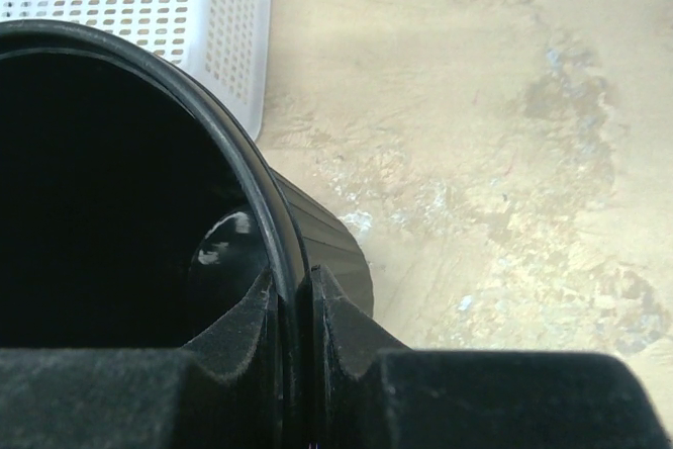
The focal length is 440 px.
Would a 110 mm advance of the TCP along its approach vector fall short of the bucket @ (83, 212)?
no
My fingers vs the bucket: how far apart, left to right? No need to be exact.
left by 120 mm
